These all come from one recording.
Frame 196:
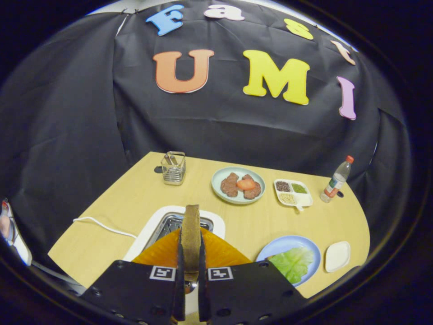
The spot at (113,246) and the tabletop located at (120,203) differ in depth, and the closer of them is the spot at (113,246).
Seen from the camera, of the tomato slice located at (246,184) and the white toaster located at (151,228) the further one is the tomato slice.
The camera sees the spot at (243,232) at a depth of 34.7 cm.
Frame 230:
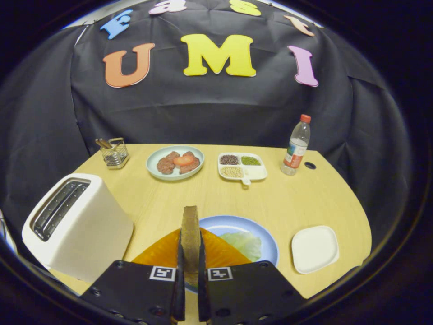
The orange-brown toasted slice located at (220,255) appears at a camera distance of 8.6 cm.
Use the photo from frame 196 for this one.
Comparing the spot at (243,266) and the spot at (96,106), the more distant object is the spot at (96,106).
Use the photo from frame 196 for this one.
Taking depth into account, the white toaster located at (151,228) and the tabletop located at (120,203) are 28.3 cm apart.
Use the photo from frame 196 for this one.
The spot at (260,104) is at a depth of 64.6 cm.
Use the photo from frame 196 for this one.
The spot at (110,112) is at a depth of 59.3 cm.
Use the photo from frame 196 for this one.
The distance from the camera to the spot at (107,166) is 66.3 cm.
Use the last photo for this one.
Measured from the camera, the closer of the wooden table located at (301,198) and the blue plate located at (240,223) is the blue plate.
